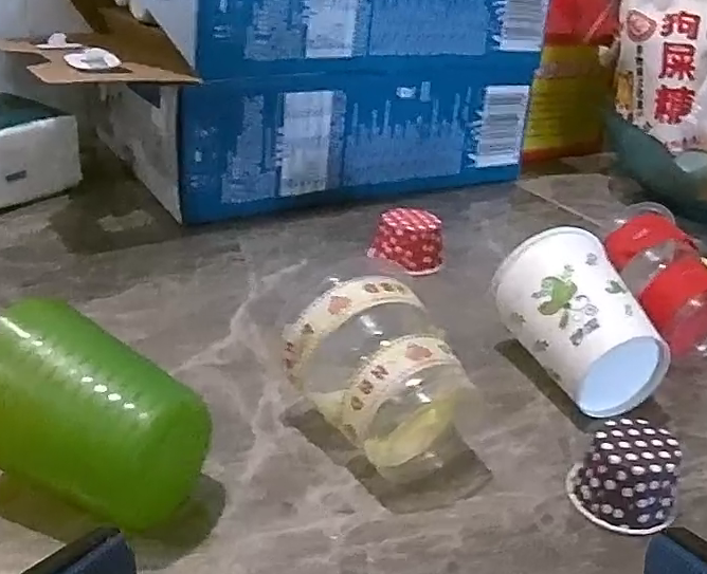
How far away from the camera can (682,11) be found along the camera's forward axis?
0.570 m

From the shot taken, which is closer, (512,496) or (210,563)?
(210,563)

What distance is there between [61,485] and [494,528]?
6.53 inches

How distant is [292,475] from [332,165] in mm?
302

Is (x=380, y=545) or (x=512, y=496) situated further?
(x=512, y=496)

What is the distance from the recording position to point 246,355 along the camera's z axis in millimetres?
396

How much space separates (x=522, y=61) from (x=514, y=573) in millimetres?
460

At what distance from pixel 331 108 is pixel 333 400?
0.290 metres

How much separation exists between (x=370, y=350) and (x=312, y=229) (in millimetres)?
248

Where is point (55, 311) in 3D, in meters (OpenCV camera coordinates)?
(-0.114, 0.008, 0.289)

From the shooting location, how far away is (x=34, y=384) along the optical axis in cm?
26.3

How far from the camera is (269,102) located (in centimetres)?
51.8

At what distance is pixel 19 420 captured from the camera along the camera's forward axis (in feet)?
0.861

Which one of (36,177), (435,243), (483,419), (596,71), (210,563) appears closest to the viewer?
(210,563)

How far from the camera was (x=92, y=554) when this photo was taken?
0.116 m

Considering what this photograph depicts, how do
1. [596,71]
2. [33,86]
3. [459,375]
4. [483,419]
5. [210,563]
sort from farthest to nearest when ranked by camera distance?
1. [596,71]
2. [33,86]
3. [483,419]
4. [459,375]
5. [210,563]

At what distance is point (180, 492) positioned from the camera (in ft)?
0.911

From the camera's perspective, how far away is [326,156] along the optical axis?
56.3cm

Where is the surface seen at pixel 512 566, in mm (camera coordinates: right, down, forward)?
(59, 103, 277)

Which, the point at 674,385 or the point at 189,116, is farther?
the point at 189,116

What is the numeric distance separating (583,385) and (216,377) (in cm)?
17.3

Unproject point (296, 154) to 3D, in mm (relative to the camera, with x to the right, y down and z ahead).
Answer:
(-40, -93, 549)

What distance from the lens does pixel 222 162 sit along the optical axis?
52.2 cm
